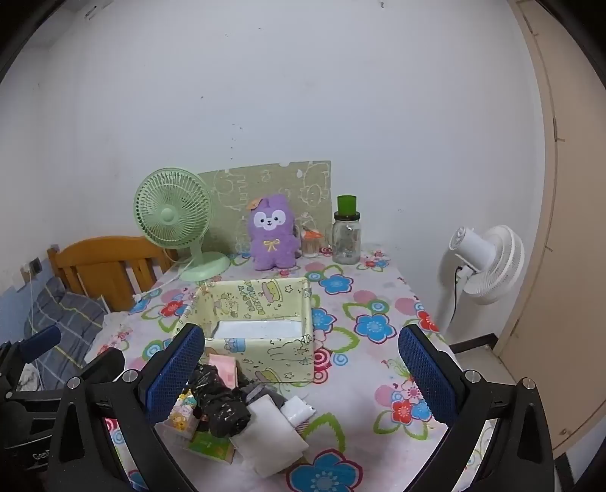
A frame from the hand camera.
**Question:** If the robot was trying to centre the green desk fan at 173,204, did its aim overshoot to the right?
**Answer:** yes

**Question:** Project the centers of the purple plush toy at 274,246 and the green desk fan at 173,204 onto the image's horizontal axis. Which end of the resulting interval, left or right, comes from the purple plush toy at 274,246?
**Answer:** right

